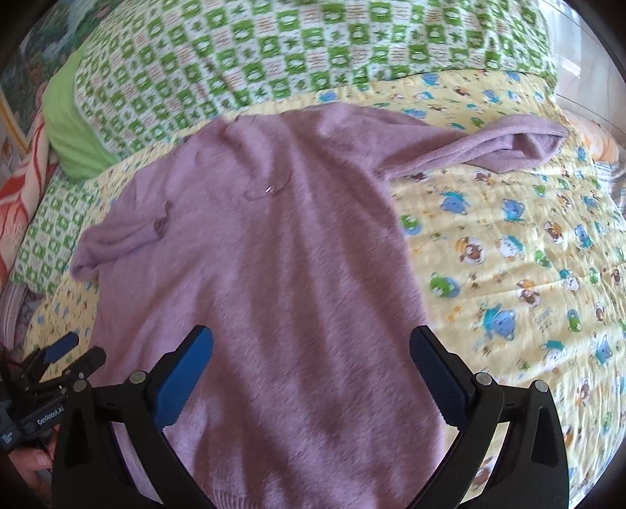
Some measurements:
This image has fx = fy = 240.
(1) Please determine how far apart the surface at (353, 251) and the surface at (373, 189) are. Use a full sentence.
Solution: distance from the surface at (353, 251) to the surface at (373, 189) is roughly 6.8 centimetres
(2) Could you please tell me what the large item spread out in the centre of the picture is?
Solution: It is a mauve, long-sleeved sweater.
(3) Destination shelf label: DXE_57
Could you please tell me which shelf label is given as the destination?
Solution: The destination shelf label is DXE_57.
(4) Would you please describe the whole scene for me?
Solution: A mauve sweater is laid out on a bed with a yellow sheet printed with small cartoon figures. Green and white checked bedding lies behind it, and black gripper jaws with blue pads reach in from the bottom. Part of another black device and a hand can be seen at the lower left.
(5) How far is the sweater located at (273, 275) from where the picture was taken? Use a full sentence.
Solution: The sweater located at (273, 275) is at a depth of 21.4 centimetres.
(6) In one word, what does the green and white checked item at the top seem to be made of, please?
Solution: Fabric
